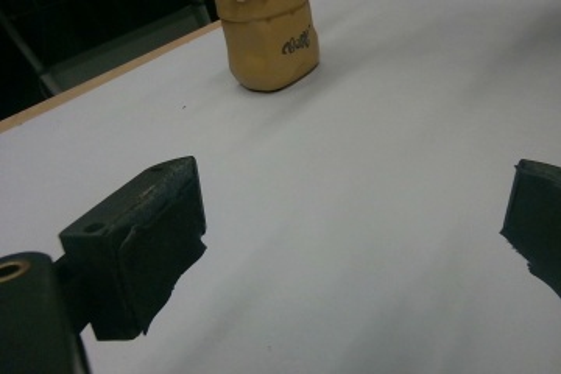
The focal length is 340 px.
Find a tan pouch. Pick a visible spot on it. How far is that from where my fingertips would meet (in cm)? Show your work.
Where the fingertips would meet: pixel (345, 172), depth ≈ 10.8 cm
Tan pouch: pixel (271, 41), depth ≈ 26.9 cm
Forward = object depth - fingertip depth = 26.9 - 10.8 = 16.1 cm
Right of the fingertips ≈ -5.1 cm
Down from the fingertips ≈ -11.2 cm
Straight-line distance = sqrt(forward^2 + right^2 + down^2) = sqrt(16.1^2 + (-5.1)^2 + (-11.2)^2) = 20.3 cm
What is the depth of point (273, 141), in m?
0.245
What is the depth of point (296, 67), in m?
0.295
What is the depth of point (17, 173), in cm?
26.5
